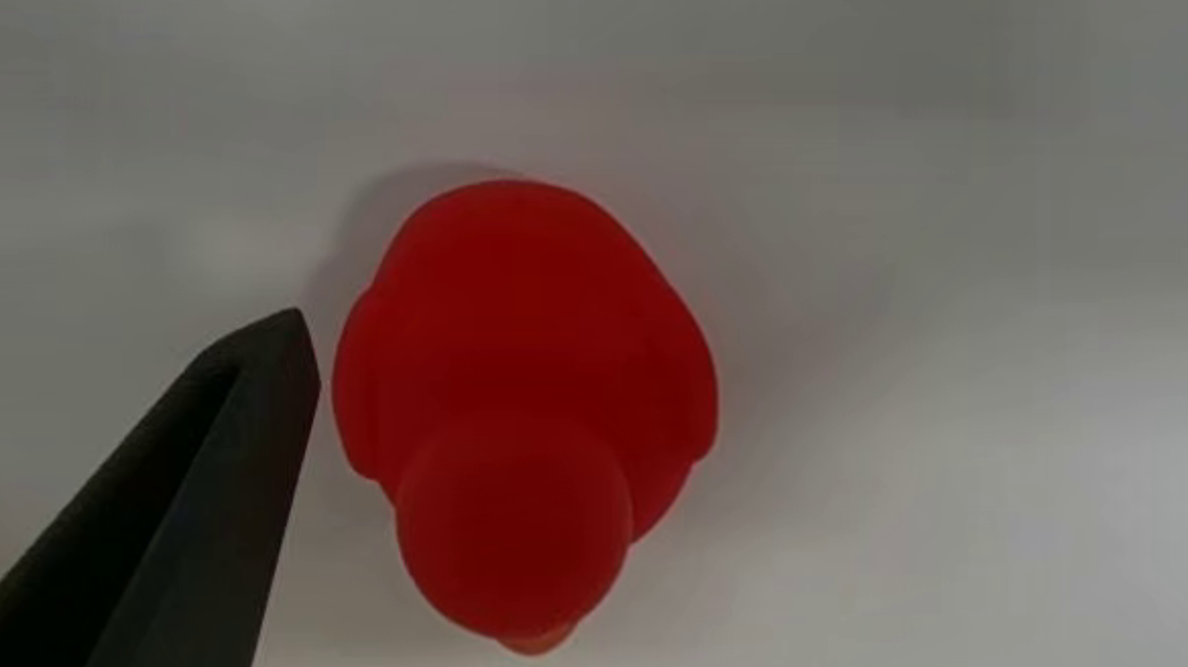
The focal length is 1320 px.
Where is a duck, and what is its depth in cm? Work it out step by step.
Location: (523, 399)
Edges: (401, 550), (632, 234)
Size in the image = √((632 − 401)² + (550 − 234)²) = 391 px
True size ≈ 4.6 cm
Distance = focal length × true size ÷ size in the image = 1320 × 4.6 ÷ 391 = 15.5 cm
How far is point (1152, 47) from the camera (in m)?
0.162
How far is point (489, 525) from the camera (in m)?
0.143
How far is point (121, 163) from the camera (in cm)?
16.6
